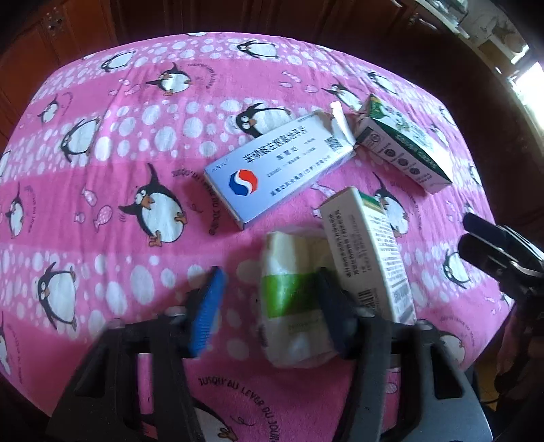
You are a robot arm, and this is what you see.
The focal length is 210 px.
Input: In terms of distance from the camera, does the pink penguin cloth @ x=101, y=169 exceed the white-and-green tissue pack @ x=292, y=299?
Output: yep
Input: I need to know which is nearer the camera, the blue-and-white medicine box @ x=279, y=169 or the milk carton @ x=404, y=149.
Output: The blue-and-white medicine box is closer.
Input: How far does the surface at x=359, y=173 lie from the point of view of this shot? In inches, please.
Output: 6.8 inches, roughly.
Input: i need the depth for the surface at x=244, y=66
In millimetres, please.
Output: It's 184 millimetres away.
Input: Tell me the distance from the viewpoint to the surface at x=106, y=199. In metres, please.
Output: 0.124 metres from the camera.
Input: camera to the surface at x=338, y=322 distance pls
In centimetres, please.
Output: Maybe 7.5 centimetres.
